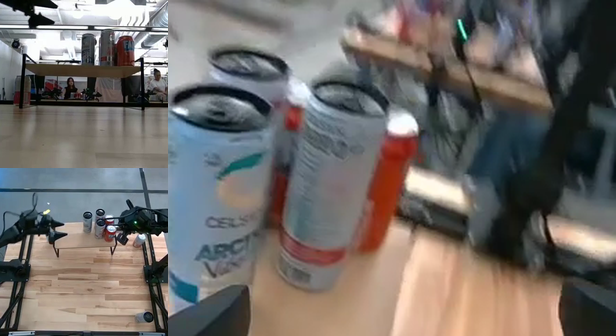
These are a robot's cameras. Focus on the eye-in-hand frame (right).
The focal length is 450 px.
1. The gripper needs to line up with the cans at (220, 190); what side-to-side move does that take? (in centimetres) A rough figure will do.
left by 8 centimetres
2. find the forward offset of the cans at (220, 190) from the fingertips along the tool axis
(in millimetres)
129 millimetres
